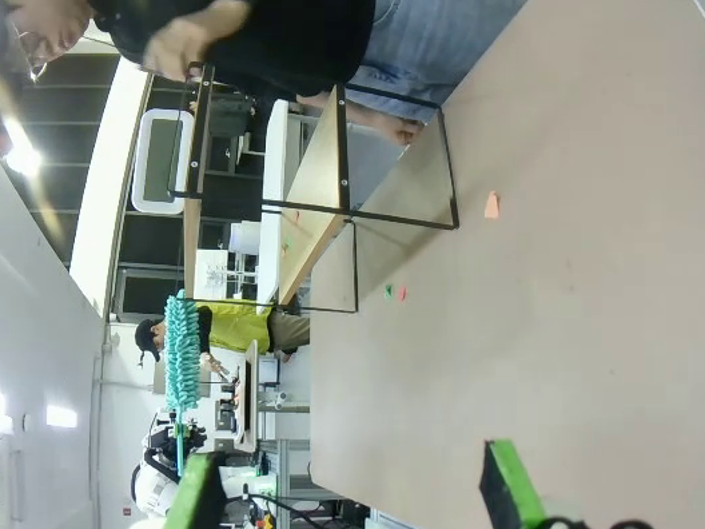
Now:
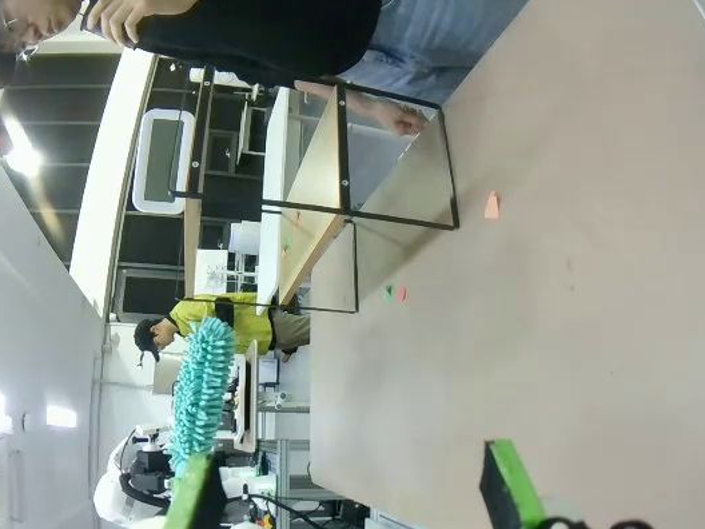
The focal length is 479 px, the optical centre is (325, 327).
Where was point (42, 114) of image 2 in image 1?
[42, 114]
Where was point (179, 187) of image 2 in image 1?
[178, 187]
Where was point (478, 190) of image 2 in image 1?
[478, 190]
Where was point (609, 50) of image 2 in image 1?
[608, 49]
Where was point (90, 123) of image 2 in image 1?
[90, 123]
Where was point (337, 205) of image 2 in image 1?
[336, 204]
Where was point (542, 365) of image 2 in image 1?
[542, 365]
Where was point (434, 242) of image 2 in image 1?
[434, 242]
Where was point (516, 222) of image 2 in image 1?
[515, 222]
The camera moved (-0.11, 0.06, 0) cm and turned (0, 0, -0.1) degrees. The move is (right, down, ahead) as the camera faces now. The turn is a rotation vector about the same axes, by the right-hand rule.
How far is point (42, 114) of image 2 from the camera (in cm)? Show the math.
In image 1: (42, 114)
Lens distortion: too large to triangulate
Estimated depth ≈ 466.3 cm
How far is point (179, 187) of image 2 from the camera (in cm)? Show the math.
In image 1: (178, 187)
Lens distortion: too large to triangulate
Estimated depth ≈ 57.4 cm
